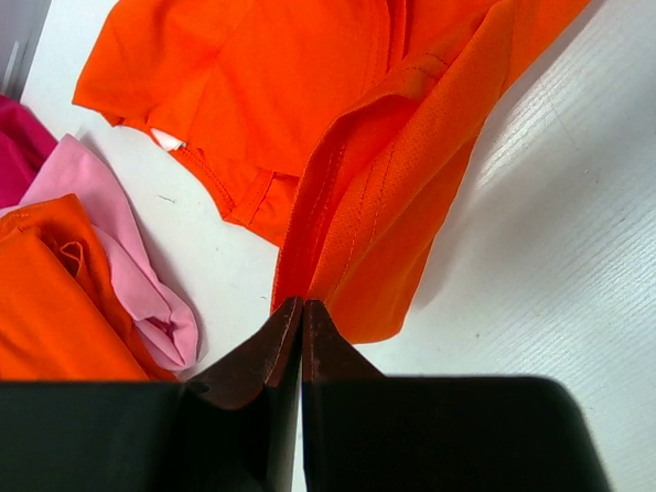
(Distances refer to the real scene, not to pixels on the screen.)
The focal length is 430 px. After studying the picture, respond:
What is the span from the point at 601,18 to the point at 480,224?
0.380 ft

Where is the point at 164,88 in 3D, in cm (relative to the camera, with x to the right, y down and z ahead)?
(-12.0, -11.6, 31.7)

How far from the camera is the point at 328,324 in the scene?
11.4 cm

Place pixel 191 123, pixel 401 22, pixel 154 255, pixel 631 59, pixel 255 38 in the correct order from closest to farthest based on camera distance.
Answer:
pixel 631 59 < pixel 401 22 < pixel 255 38 < pixel 191 123 < pixel 154 255

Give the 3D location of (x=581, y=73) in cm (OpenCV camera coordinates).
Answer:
(12.9, -8.8, 22.1)

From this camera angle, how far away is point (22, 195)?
1.230 feet

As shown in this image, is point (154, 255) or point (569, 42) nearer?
point (569, 42)

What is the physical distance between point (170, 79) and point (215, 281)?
157 mm

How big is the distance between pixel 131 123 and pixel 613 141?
328mm

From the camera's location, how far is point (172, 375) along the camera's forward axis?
364mm

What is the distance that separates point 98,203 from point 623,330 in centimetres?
38.7

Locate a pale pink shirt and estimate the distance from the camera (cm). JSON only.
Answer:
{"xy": [128, 264], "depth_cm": 34.5}

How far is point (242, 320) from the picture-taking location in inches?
13.72

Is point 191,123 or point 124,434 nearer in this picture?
point 124,434

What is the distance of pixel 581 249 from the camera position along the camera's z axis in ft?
0.78

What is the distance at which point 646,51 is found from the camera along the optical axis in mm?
209

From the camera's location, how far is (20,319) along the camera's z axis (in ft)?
1.03

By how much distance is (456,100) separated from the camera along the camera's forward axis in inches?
6.90
